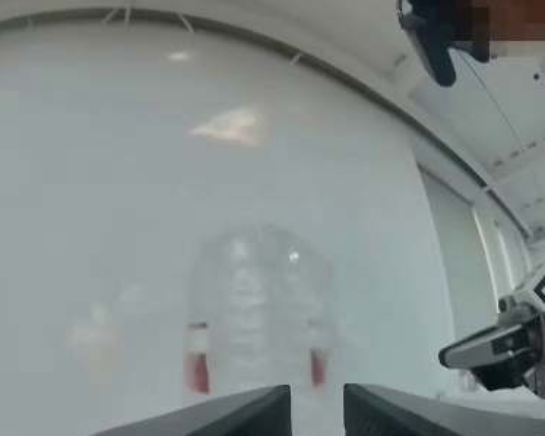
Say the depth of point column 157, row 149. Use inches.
Roughly 27.6 inches.

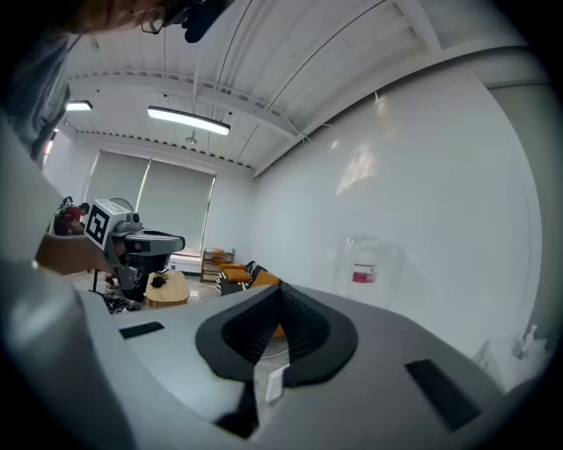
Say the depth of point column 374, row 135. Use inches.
Roughly 35.5 inches.

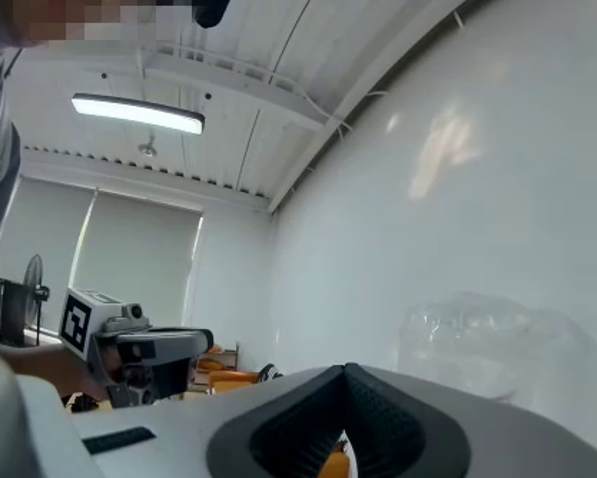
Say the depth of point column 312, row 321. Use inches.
Roughly 56.9 inches.

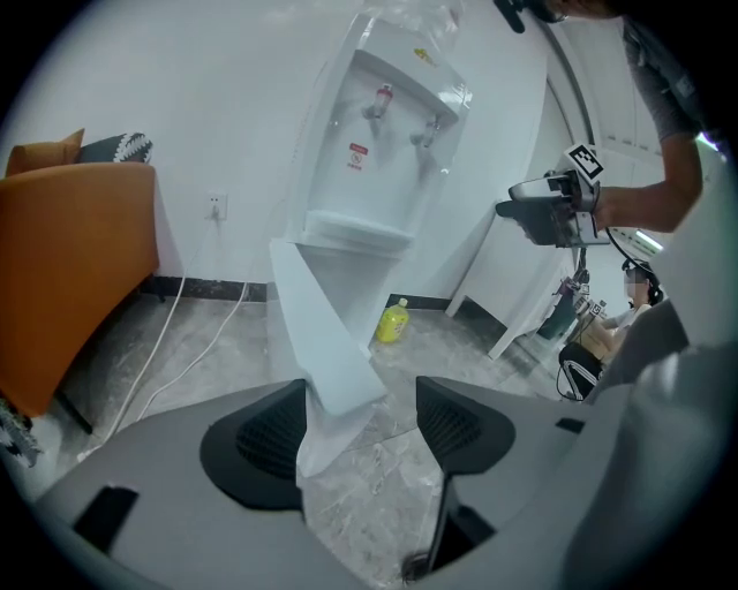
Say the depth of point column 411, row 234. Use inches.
Roughly 14.9 inches.

